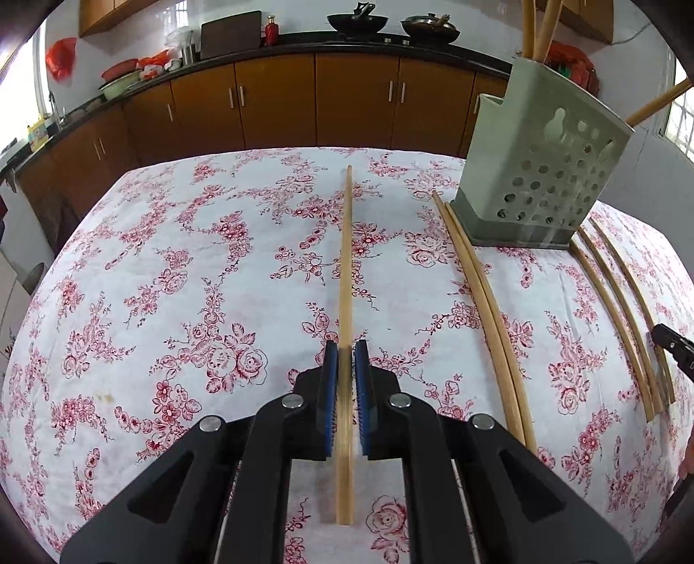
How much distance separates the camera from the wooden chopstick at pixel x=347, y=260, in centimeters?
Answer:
17
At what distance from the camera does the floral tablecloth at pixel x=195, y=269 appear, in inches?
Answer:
6
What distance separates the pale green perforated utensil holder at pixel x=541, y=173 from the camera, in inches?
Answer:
5
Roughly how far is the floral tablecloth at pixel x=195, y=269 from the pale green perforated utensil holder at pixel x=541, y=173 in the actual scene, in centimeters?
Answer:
25
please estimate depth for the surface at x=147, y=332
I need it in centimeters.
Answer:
13
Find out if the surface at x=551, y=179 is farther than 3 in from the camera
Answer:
yep
